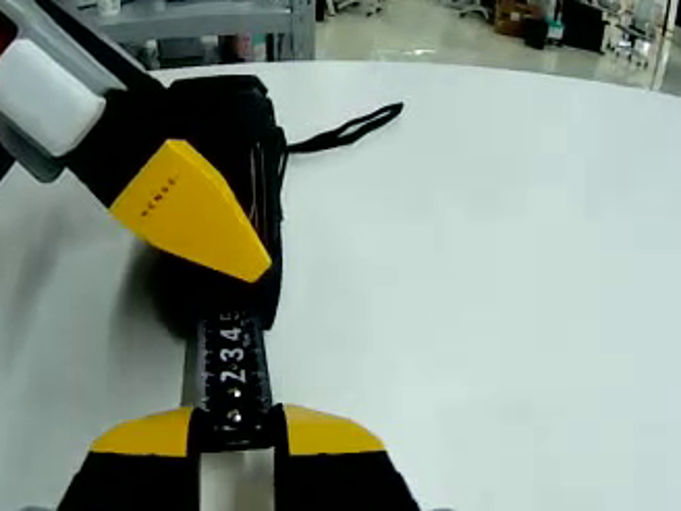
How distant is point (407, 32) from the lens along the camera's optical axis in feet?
11.478

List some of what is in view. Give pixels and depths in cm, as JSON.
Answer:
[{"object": "case", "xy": [246, 125], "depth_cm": 14.4}]

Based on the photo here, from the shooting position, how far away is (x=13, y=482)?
0.106 metres

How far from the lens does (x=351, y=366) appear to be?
16.9cm

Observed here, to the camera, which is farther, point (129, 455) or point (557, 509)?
point (557, 509)

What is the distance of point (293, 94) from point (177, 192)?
0.901 feet

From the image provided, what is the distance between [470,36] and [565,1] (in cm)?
137.9

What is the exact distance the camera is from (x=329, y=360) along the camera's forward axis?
0.169m

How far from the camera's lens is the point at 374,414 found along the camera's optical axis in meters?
0.154

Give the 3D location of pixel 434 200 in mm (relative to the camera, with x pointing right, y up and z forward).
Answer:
(57, 32, 259)

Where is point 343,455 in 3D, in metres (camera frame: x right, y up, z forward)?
(0.002, -0.042, 0.087)

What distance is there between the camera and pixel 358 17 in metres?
3.753

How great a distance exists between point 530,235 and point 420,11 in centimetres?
485.7

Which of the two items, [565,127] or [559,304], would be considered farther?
[565,127]

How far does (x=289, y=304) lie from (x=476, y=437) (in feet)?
0.315

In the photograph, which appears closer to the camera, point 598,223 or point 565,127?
point 598,223

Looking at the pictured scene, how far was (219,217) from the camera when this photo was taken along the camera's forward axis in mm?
126

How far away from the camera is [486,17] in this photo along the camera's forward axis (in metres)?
4.175
